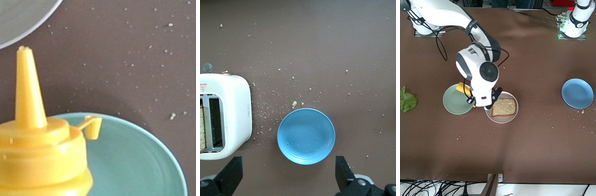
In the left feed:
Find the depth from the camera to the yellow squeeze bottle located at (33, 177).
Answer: ~4.3 inches
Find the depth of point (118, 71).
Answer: ~12.1 inches
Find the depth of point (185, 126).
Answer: ~13.1 inches
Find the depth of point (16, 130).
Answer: ~4.7 inches
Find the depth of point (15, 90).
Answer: ~11.9 inches
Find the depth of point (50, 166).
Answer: ~4.4 inches
